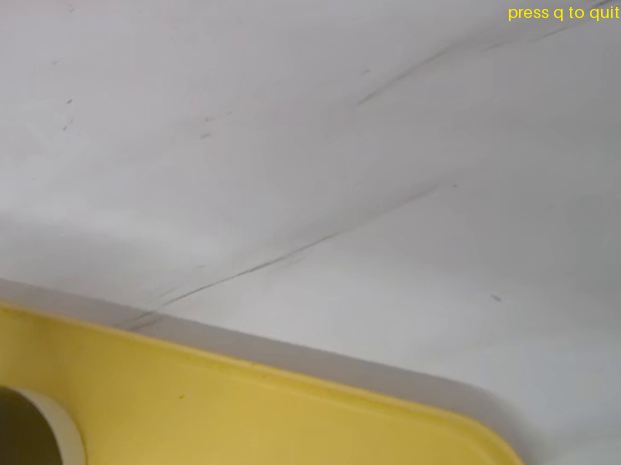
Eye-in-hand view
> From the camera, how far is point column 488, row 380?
26 centimeters, roughly.
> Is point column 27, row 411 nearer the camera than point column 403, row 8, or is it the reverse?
The closer one is point column 27, row 411.
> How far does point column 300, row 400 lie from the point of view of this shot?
About 25 centimeters from the camera.
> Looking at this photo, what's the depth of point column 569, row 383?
Close to 26 centimeters.
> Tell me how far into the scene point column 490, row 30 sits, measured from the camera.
28 centimeters from the camera.
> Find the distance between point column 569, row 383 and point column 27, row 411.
Close to 22 centimeters.
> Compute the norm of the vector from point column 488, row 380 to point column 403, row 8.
Estimated: 16 centimeters.
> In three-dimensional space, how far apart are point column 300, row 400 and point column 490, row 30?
approx 18 centimeters
